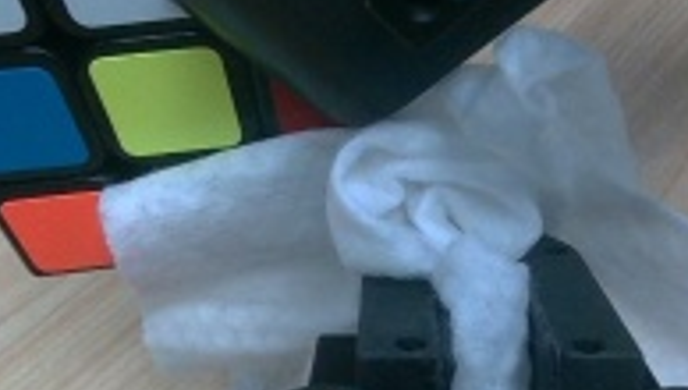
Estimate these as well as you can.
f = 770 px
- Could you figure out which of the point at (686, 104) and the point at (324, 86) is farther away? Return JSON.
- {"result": "point at (686, 104)"}
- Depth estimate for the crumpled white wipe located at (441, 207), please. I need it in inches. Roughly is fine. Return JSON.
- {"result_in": 4}
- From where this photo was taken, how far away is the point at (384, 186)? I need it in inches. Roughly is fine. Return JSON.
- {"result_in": 4}
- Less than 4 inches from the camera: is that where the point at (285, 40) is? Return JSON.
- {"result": true}
